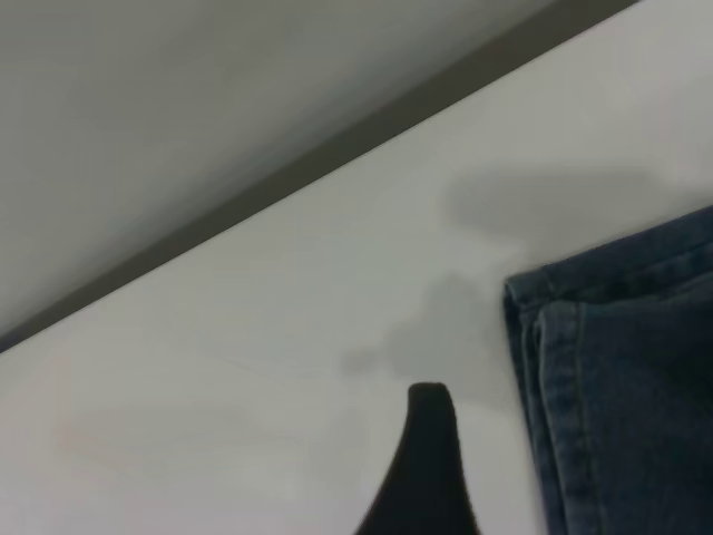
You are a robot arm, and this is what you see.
Query: Work out how far the point at [3, 473] is from the camera's viewpoint. [m]
Result: It's 0.342 m away.
Query: From where the camera stands, is the point at [20, 391] or the point at [367, 175] closer?
Result: Looks like the point at [367, 175].
Query: Report the point-to-point distance between the point at [367, 175] and the point at [579, 81]. [m]
Result: 0.093 m
Query: Where along the depth axis is the point at [579, 81], counting from the camera (m)?
Result: Somewhere near 0.270 m.
Query: Say the depth of the point at [660, 161]. [m]
Result: About 0.255 m from the camera.
Query: distance camera the point at [535, 124]
[m]
Result: 0.274 m, roughly.
